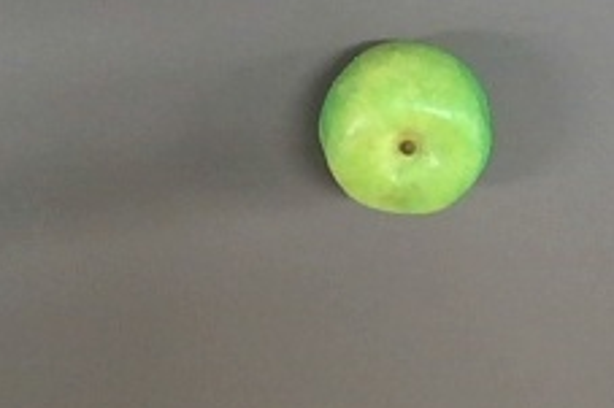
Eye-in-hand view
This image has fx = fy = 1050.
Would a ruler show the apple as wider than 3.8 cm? Yes
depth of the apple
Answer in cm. 47.6 cm
